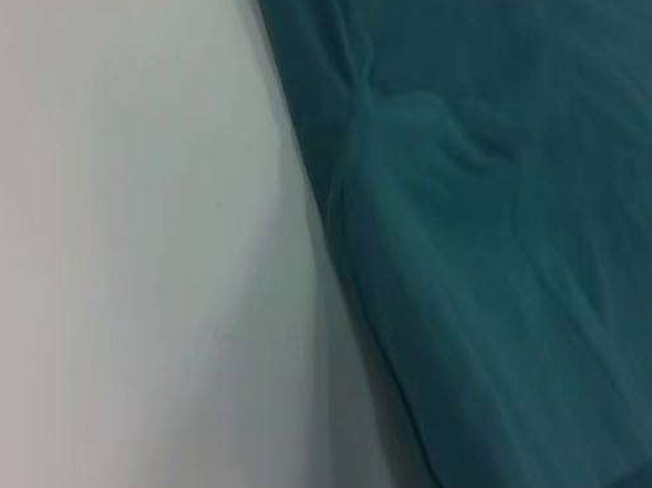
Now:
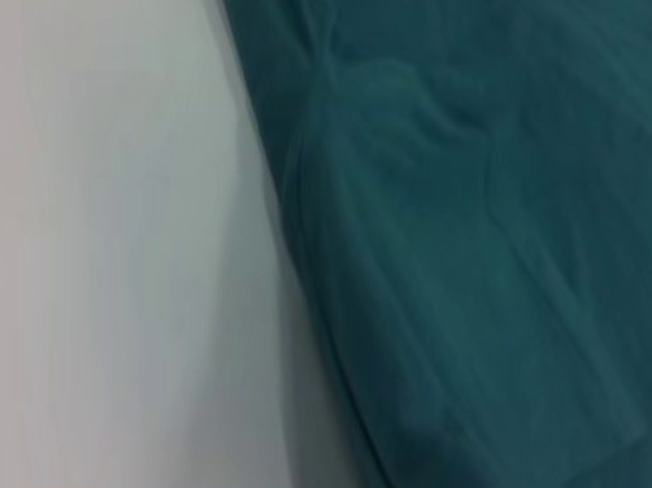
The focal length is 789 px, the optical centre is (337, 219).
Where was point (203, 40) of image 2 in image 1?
[252, 75]
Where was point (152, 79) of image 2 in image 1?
[207, 111]
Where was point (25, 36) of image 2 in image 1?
[96, 73]
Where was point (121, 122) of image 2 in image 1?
[180, 151]
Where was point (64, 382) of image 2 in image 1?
[135, 386]
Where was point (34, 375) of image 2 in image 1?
[109, 380]
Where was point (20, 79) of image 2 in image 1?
[92, 112]
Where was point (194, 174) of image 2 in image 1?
[245, 199]
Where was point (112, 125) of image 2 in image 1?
[173, 153]
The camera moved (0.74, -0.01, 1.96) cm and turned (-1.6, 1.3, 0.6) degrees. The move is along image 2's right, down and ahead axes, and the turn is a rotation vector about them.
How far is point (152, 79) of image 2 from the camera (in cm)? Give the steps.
Match in image 1: (207, 111)
Lens distortion: small
With the camera's turn undone = (207, 111) rotated by (1.6, -1.3, -0.6) degrees = (187, 89)
Disparity in x = 187 - 152 = 35 px
Pixels from centre = 187 - 337 = -150 px
Depth = (focal length · move right - pixels from centre · move ahead) / disparity = (789 · 0.74 - (-150) · 1.96) / 35 = (583.86 - (-294)) / 35 = 877.86 / 35 = 25.1 cm
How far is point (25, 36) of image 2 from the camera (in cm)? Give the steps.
Match in image 1: (96, 73)
Lens distortion: small
With the camera's turn undone = (96, 73) rotated by (1.6, -1.3, -0.6) degrees = (73, 52)
Disparity in x = 73 - 25 = 48 px
Pixels from centre = 73 - 337 = -264 px
Depth = (focal length · move right - pixels from centre · move ahead) / disparity = (789 · 0.74 - (-264) · 1.96) / 48 = (583.86 - (-517.44)) / 48 = 1101.3 / 48 = 22.9 cm
